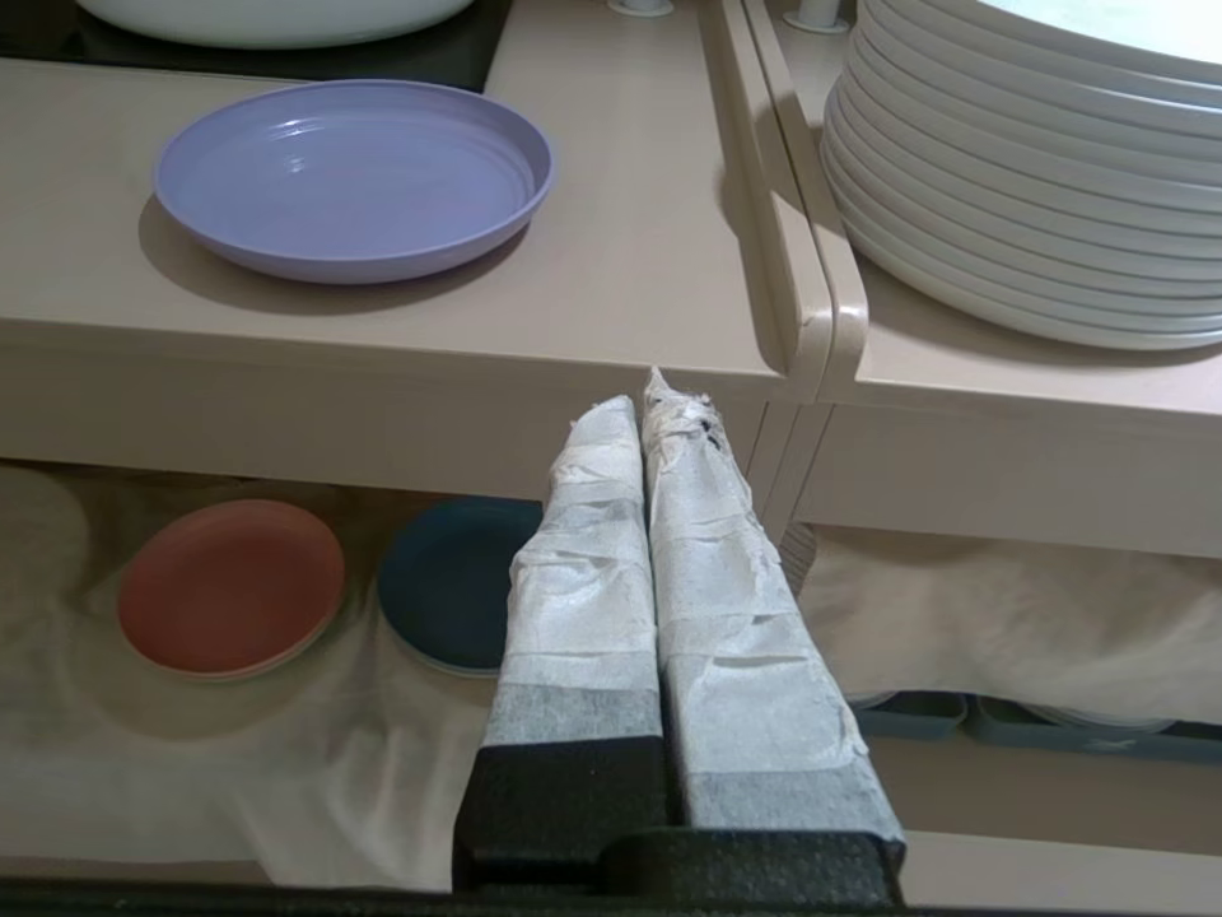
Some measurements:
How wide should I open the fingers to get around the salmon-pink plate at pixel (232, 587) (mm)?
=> 192 mm
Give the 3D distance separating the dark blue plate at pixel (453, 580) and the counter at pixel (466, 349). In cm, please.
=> 43.9 cm
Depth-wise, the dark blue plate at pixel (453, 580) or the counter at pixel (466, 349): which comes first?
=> the counter
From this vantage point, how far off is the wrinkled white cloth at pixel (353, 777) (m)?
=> 0.672 m
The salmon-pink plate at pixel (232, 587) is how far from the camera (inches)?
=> 29.5 in
